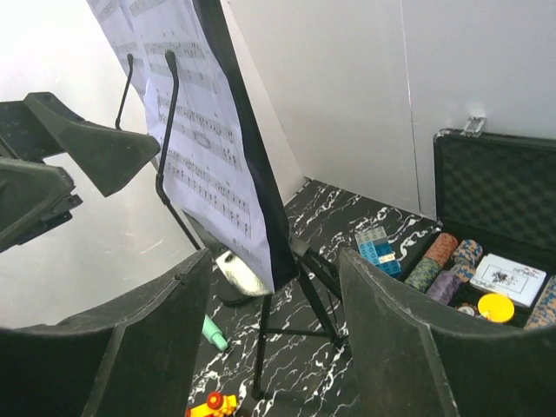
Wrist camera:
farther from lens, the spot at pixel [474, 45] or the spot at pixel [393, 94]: the spot at pixel [393, 94]
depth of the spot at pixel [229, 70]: 5.4 inches
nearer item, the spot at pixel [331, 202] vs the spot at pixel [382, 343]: the spot at pixel [382, 343]
